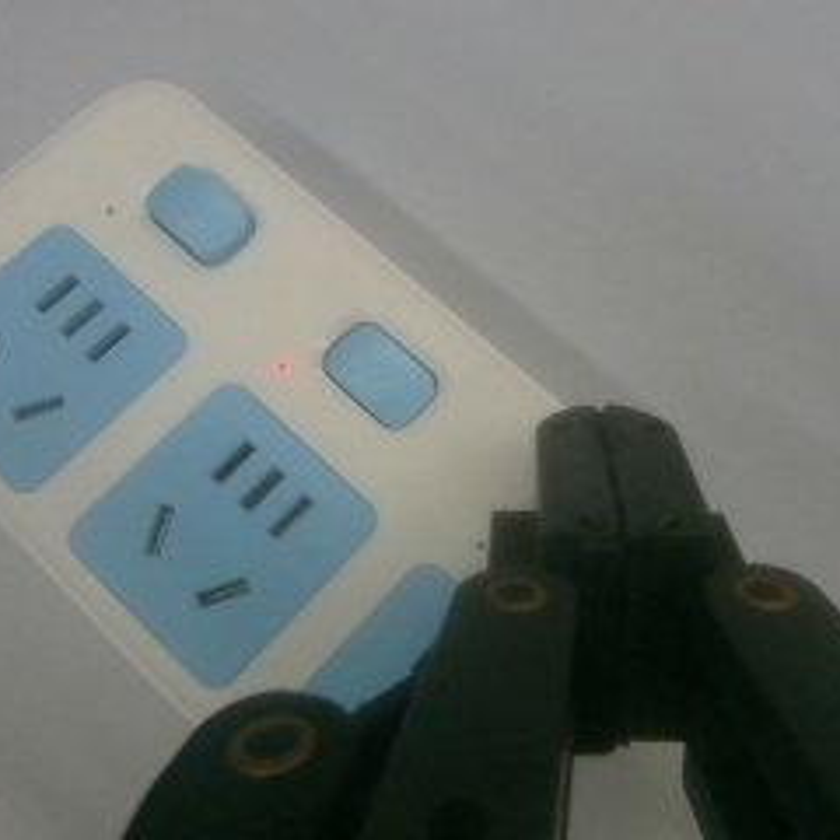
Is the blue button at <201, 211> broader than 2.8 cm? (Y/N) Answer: N
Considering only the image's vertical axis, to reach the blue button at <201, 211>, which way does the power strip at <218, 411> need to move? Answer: Up
